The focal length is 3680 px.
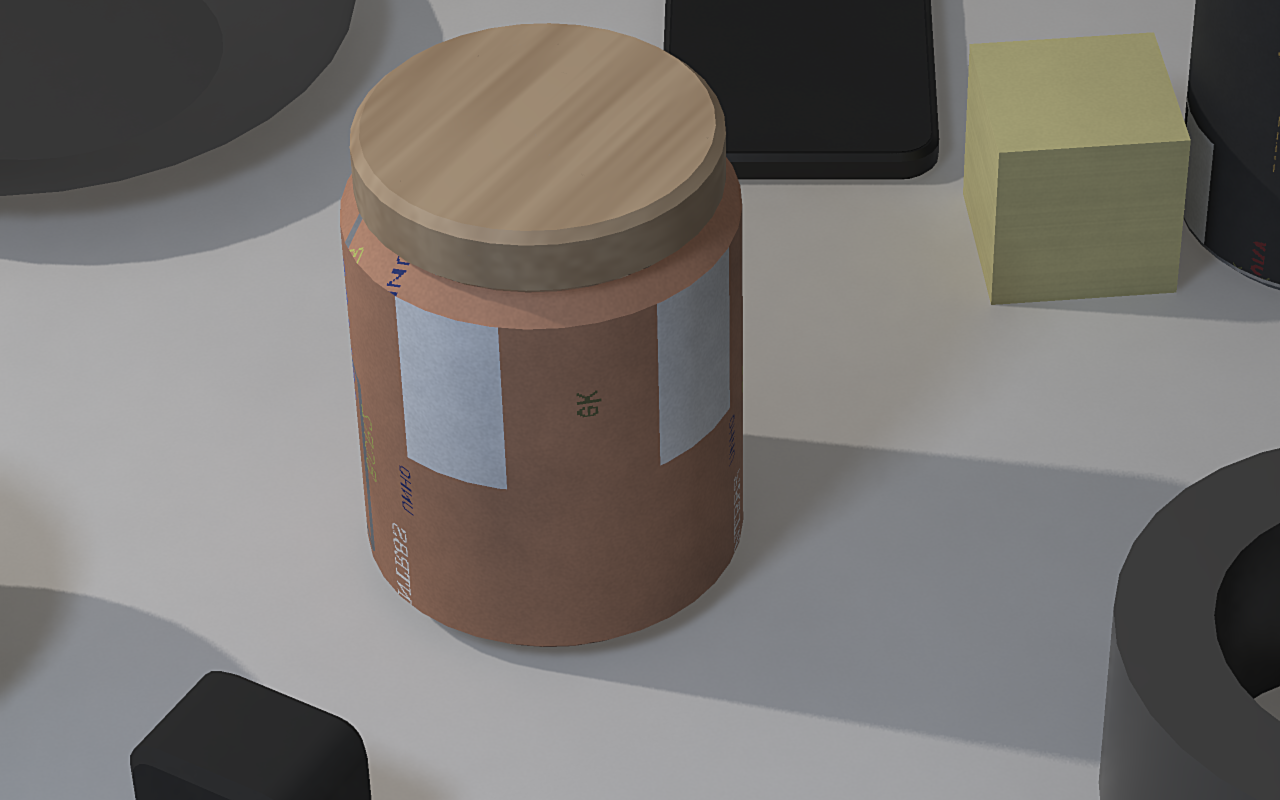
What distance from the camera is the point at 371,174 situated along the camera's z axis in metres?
0.72

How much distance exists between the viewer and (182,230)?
0.89 m

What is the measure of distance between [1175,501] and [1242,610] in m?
0.03

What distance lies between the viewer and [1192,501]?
0.74 meters

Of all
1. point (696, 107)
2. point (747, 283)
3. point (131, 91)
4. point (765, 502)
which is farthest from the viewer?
point (131, 91)

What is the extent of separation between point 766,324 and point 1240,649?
0.530 ft

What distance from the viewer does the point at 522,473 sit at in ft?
2.43

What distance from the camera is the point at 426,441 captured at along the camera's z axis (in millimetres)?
744

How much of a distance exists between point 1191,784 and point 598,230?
0.505 ft

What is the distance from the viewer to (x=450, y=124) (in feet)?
2.41

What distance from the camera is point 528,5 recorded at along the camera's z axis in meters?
0.97

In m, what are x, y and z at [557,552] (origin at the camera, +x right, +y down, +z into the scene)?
(-0.017, 0.031, 0.753)

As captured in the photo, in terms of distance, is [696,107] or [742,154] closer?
[696,107]

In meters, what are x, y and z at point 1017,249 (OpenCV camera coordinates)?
(0.088, -0.035, 0.855)

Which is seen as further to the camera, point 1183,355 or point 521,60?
point 1183,355

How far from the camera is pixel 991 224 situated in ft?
2.81

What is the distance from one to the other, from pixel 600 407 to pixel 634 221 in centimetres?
4.2
